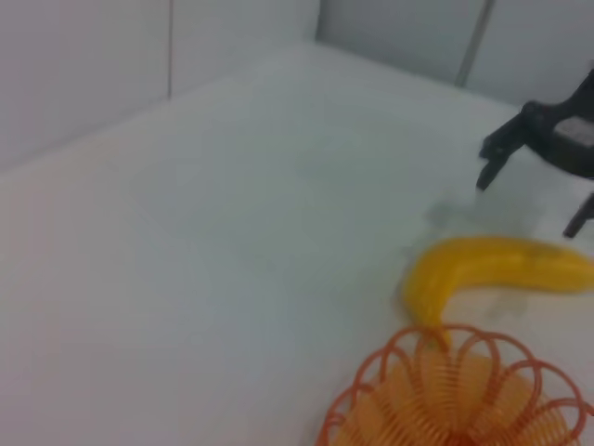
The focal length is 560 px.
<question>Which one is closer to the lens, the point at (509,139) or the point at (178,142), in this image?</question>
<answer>The point at (509,139).</answer>
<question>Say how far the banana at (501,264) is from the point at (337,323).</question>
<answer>15.6 centimeters.</answer>
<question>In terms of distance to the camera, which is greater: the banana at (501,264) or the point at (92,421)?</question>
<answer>The banana at (501,264).</answer>
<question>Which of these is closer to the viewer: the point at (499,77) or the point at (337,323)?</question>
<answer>The point at (337,323).</answer>
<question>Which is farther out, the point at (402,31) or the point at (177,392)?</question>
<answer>The point at (402,31).</answer>
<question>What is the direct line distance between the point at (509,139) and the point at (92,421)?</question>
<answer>37.5 centimeters.</answer>
